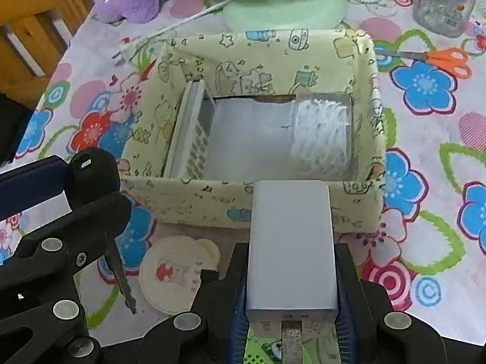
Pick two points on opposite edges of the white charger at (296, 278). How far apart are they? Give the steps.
True size ≈ 2.5 cm
Edges: (246, 278), (336, 278)
Apparent size = 336 − 246 = 90 px
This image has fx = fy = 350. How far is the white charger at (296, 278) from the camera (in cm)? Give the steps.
Distance = focal length × true size / apparent size = 350 × 2.5 / 90 = 9.7 cm
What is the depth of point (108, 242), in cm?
12.6
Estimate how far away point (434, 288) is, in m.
0.278
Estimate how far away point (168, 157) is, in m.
0.299
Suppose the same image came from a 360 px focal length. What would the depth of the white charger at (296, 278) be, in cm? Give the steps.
Distance = focal length × true size / apparent size = 360 × 2.5 / 90 = 10.0 cm
